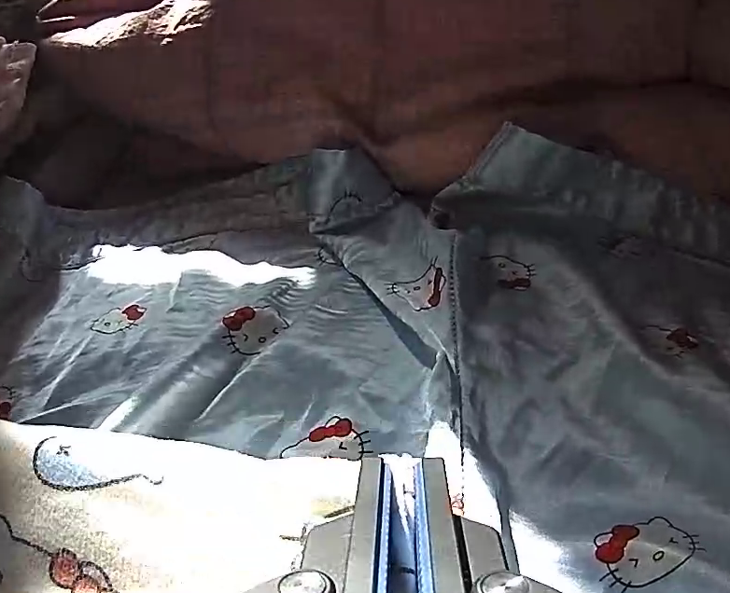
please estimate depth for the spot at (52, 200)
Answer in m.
~0.367m
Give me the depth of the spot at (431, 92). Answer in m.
~0.321m
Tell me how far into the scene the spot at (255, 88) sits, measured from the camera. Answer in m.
~0.333m
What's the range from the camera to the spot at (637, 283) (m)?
~0.244m
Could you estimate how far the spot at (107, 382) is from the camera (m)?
~0.236m
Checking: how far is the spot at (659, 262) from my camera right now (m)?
~0.260m
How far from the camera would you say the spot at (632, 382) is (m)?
~0.184m
